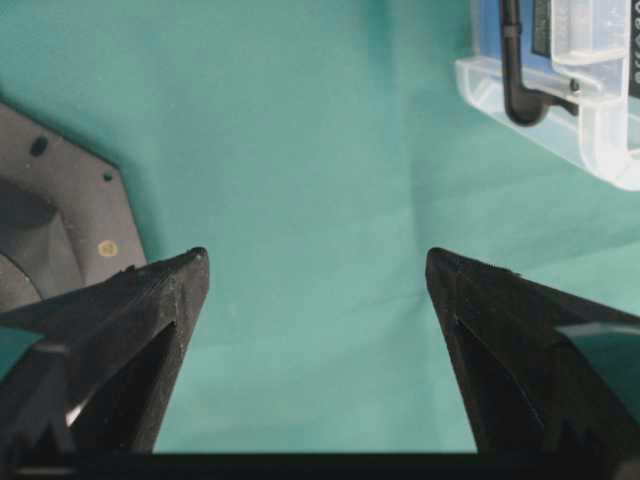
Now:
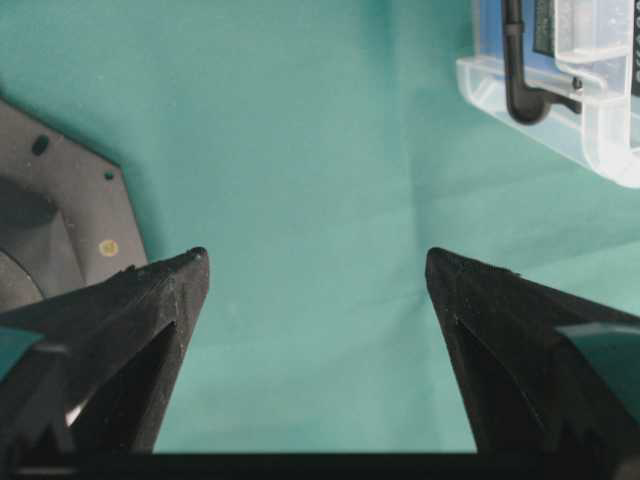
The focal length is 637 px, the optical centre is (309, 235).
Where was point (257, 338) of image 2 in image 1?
[256, 338]
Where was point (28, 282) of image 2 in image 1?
[26, 283]
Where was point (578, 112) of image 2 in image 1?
[575, 114]
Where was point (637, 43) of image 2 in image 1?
[636, 44]
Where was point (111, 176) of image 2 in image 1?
[110, 177]
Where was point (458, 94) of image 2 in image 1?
[457, 95]
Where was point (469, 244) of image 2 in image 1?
[468, 245]
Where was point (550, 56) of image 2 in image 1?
[547, 57]
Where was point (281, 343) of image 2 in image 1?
[280, 343]
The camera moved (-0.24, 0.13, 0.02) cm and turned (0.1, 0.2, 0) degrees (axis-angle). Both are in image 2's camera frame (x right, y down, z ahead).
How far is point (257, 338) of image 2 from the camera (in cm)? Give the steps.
In image 1: (256, 338)
Lens distortion: small
Corrected for the turn = (256, 338) rotated by (-0.1, -0.2, 0) degrees = (254, 339)
Disparity in x = 254 - 257 = -3 px, too small to triangulate
Depth by eye ≈ 45.1 cm
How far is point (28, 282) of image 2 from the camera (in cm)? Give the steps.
In image 1: (26, 283)
Lens distortion: small
Corrected for the turn = (26, 283) rotated by (-0.1, -0.2, 0) degrees = (23, 284)
Disparity in x = 23 - 28 = -5 px, too small to triangulate
Depth by eye ≈ 33.8 cm
